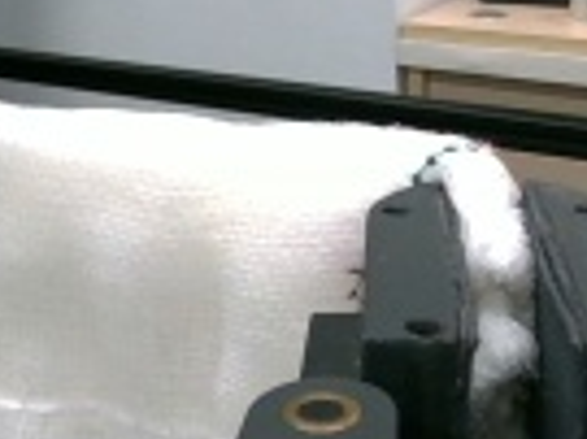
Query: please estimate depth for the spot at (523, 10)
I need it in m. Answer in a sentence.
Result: The distance from the camera to the spot at (523, 10) comes out to 1.4 m.
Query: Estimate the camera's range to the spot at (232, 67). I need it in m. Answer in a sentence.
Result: The spot at (232, 67) appears at a camera distance of 1.6 m.
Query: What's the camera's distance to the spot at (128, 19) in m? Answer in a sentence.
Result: Seen from the camera, the spot at (128, 19) lies at a depth of 1.6 m.
